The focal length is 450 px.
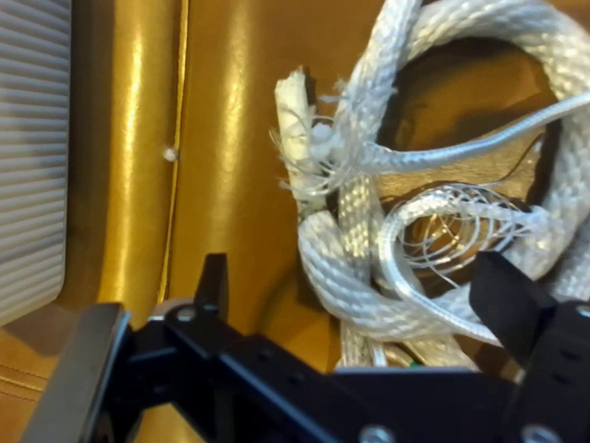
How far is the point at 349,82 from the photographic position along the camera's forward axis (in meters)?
0.201

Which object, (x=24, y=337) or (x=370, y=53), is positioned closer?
(x=370, y=53)

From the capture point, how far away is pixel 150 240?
0.239 metres

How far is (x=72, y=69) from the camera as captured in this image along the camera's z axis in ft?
0.765

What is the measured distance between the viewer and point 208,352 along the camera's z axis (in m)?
0.096

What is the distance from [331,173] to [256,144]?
4.5 cm

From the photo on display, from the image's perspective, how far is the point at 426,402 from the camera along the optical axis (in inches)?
3.38

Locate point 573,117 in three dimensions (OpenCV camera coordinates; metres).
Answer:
(0.112, -0.042, 0.189)

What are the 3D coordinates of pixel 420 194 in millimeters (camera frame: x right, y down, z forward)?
(57, -13, 210)

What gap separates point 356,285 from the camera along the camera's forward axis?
20.1cm

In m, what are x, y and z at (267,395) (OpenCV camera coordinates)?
(-0.005, 0.031, 0.079)

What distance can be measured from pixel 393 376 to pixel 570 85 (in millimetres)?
157

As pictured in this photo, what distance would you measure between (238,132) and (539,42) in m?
0.134

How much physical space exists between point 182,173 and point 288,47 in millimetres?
83

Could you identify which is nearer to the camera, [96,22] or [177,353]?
[177,353]

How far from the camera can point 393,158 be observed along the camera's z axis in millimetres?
193

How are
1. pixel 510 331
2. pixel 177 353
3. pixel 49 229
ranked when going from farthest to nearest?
1. pixel 49 229
2. pixel 510 331
3. pixel 177 353

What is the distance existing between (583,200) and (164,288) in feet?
0.657

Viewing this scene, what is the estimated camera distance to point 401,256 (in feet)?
0.679

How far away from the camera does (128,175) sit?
0.234 meters

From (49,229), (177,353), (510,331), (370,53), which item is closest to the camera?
(177,353)

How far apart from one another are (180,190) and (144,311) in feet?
0.227

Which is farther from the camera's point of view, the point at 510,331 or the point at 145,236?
the point at 145,236
